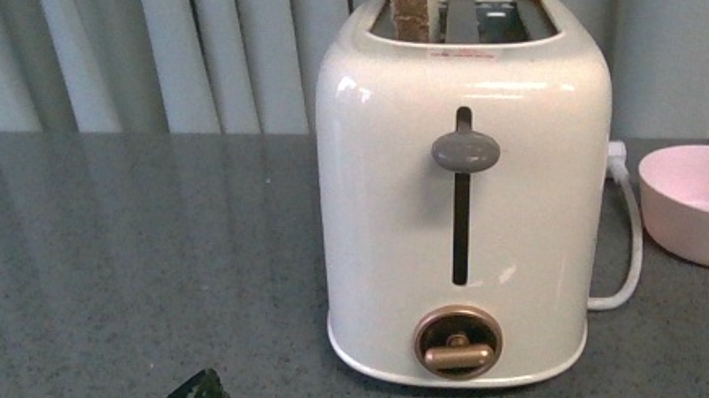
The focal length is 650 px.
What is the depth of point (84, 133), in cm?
63.3
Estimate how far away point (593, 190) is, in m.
0.266
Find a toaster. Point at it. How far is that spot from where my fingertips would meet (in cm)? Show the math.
Where the fingertips would meet: pixel (483, 378), depth ~ 10.2 cm
Toaster: pixel (462, 144), depth ~ 22.0 cm
Ahead = object depth - fingertip depth = 22.0 - 10.2 = 11.8 cm
Right of the fingertips ~ 0.3 cm
Down from the fingertips ~ -5.5 cm
Straight-line distance = sqrt(ahead**2 + right**2 + down**2) = sqrt(11.8**2 + 0.3**2 + (-5.5)**2) = 13.0 cm
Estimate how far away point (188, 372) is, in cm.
32.8
